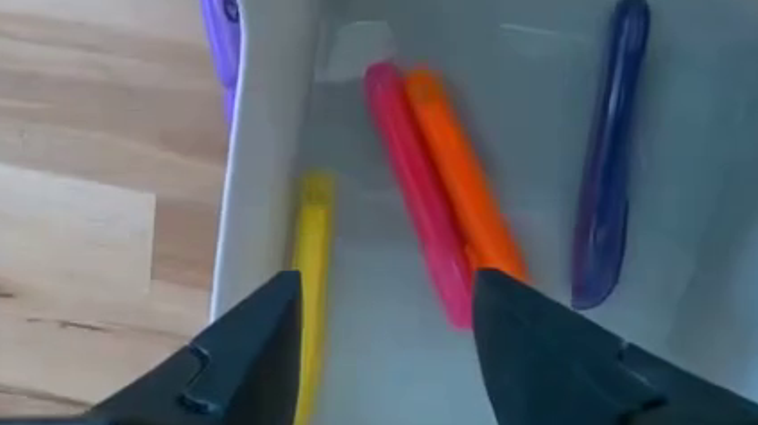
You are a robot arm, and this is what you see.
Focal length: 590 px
Is the direct distance between the pink marker at pixel [425, 199] and the gripper's fingertips at most 4.1 cm?
A. Yes
B. No
Answer:
B. No
Which way do you shift the gripper sideways to widen the gap between it and the yellow marker at pixel [318, 185]?
A. right
B. left
Answer:
A. right
